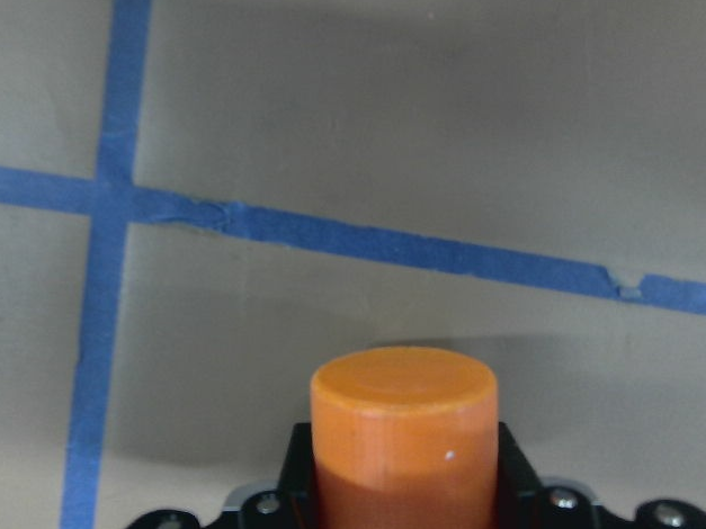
> Give the depth of point (269, 516) relative to the camera. [centimetres] Round it. Leave out the unit.
11
> what depth is point (288, 260) at
[centimetres] Round it. Leave out the unit.
16
> For the log: distance between point (139, 241) and point (41, 56) in centimetres? Round it. Leave out the unit.
6
